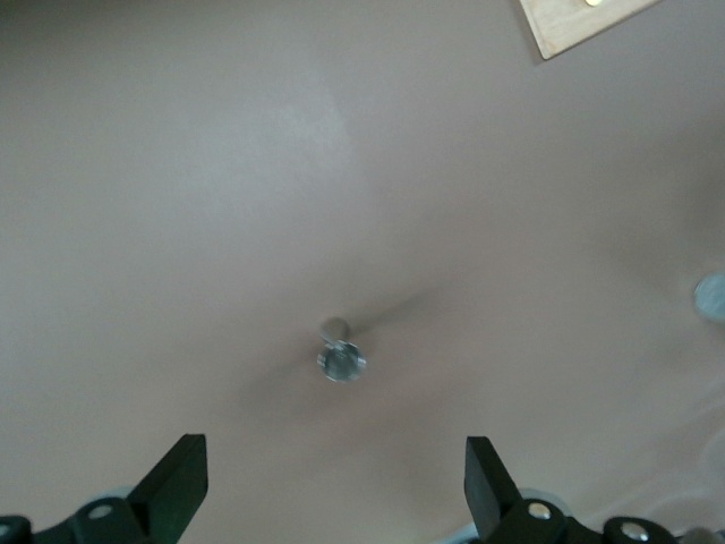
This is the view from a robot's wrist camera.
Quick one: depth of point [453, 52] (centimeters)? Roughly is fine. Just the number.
56

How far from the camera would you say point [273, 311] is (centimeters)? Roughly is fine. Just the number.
58

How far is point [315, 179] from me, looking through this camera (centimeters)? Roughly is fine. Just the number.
56

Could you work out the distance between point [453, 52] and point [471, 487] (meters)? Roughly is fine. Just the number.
0.56

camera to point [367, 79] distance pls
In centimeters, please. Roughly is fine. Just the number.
55

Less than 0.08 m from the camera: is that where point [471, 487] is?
no

